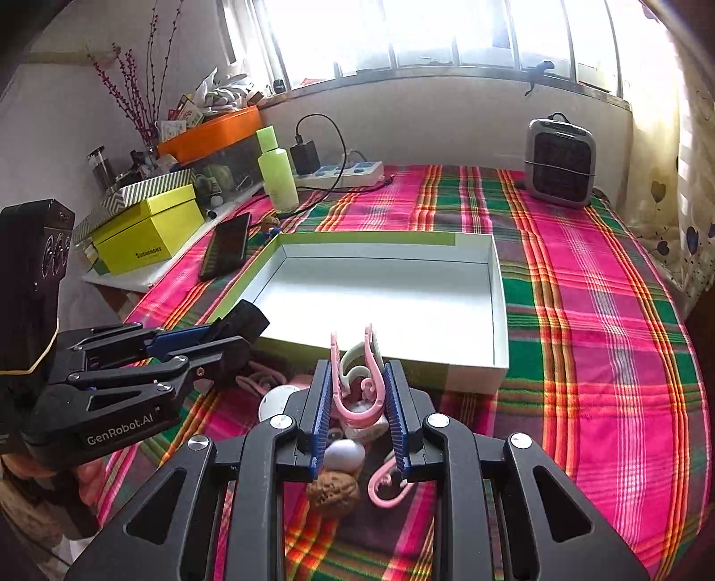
Where along the depth axis is the point at [443, 433], counting from the camera? Answer: 7.1 centimetres
Where along the depth axis is the point at [278, 265], counting from the camera? Answer: 32.2 centimetres
Where along the depth axis is the point at [351, 434], counting from the camera? Answer: 14.7 centimetres
Where along the depth axis is the point at [330, 276], counting from the camera? Answer: 29.0 centimetres
